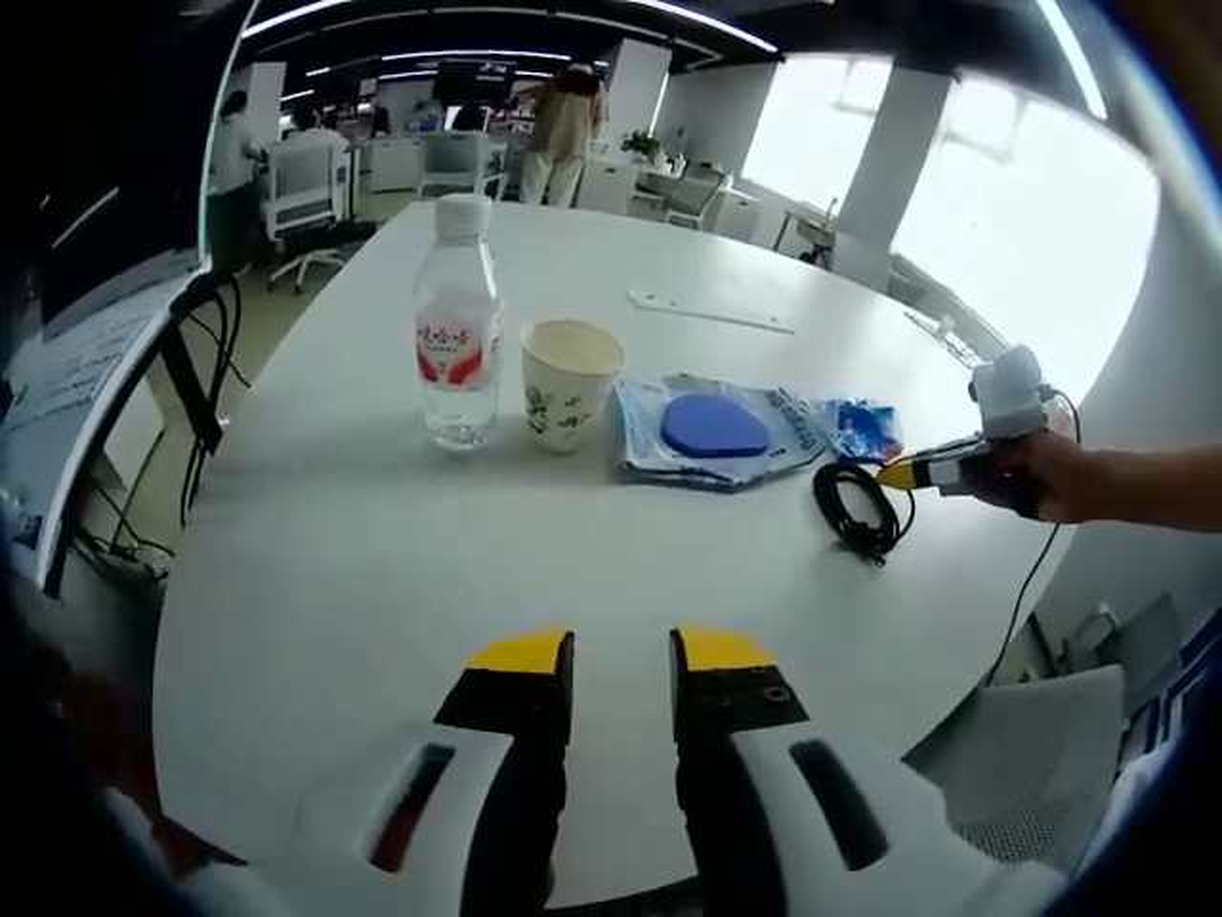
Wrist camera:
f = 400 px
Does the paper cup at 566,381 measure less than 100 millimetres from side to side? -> yes
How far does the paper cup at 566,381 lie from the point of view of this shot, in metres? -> 0.250 metres
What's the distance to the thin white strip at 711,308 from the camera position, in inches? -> 23.0 inches
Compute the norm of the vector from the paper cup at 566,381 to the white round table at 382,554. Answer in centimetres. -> 16.0 centimetres
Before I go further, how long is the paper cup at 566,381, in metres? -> 0.098 metres
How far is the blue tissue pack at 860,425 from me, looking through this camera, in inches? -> 16.5 inches
